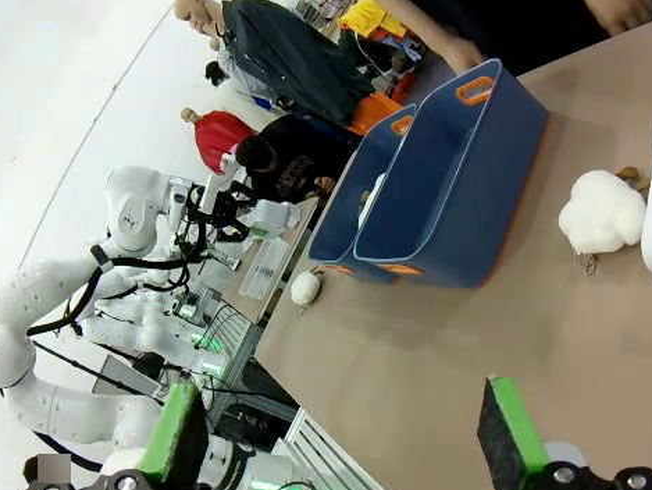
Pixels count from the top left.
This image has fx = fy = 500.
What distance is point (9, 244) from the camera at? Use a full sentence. The camera sees point (9, 244) at a depth of 4.11 metres.
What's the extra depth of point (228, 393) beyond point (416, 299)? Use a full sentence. The depth gap between point (416, 299) and the farther point (228, 393) is 1.37 metres.
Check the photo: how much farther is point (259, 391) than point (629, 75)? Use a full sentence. Taking point (629, 75) as the reference, point (259, 391) is farther away by 1.77 metres.
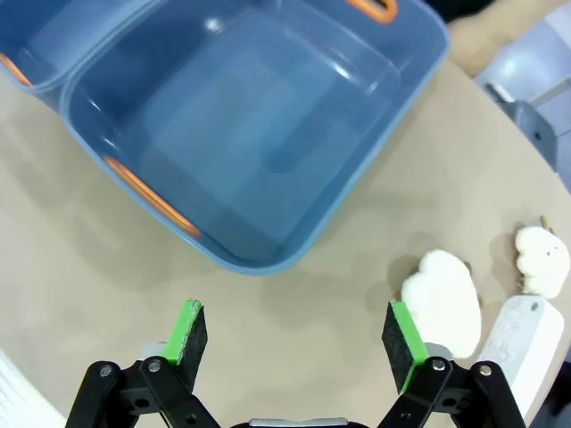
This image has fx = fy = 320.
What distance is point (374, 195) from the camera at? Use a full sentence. The camera sees point (374, 195) at a depth of 0.30 metres.
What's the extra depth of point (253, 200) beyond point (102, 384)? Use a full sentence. The depth gap between point (102, 384) and the farther point (253, 200) is 0.20 metres.
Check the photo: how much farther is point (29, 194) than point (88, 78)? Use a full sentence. Taking point (88, 78) as the reference, point (29, 194) is farther away by 0.06 metres.
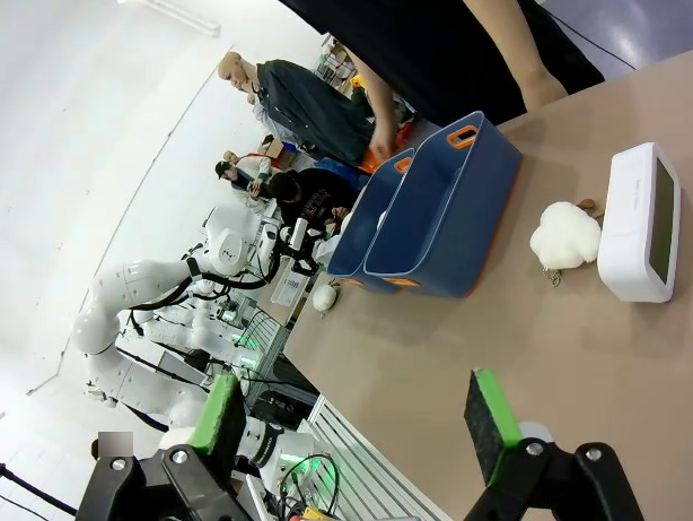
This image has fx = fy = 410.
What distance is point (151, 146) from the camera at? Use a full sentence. The camera sees point (151, 146) at a depth of 4.33 metres.
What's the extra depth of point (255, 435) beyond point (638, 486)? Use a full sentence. The depth gap between point (638, 486) and the farther point (255, 435) is 0.75 metres.
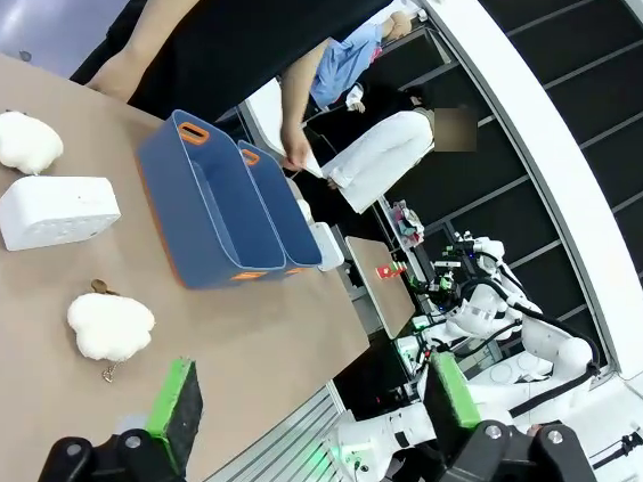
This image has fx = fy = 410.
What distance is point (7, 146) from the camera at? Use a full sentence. The camera sees point (7, 146) at a depth of 0.33 metres.
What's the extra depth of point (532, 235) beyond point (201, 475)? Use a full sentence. The depth gap between point (201, 475) and the farther point (532, 235) is 3.52 metres.
